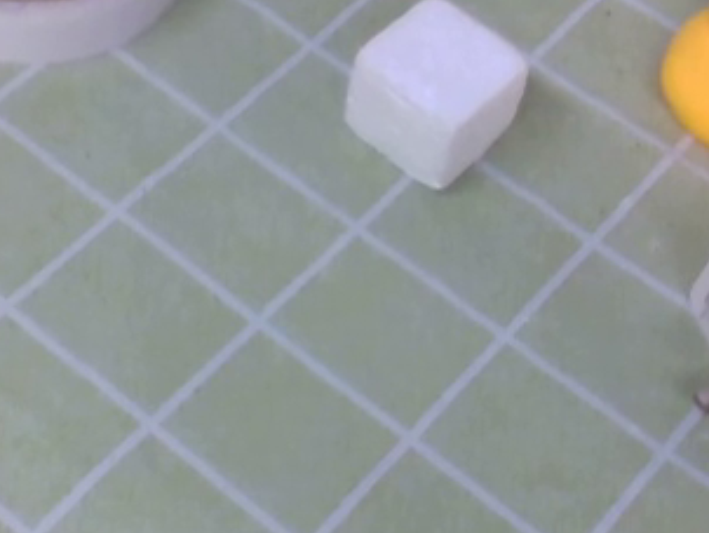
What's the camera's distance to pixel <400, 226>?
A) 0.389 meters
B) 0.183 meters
A)
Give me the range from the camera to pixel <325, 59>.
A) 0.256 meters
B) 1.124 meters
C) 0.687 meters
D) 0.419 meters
D)
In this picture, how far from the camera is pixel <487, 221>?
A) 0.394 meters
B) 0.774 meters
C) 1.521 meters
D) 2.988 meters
A)
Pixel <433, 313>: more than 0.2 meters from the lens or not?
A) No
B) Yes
B)
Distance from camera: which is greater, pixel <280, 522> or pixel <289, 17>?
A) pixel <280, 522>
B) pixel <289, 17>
B)
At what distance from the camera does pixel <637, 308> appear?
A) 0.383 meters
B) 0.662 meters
A)
